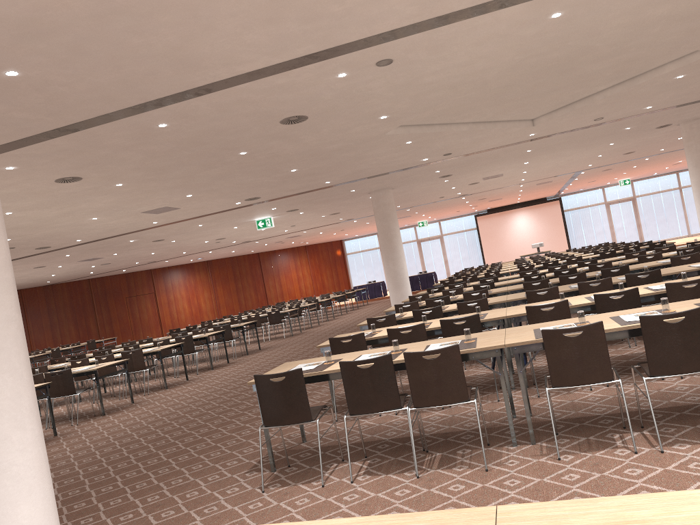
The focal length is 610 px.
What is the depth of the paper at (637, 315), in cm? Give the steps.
Edge pixels: (620, 317), (661, 312)
Actual size ≈ 33.3 cm
Apparent size = √((661 − 620)² + (317 − 312)²) = 41 px
Depth = focal length × actual size / apparent size = 610 × 33.3 / 41 = 495.4 cm
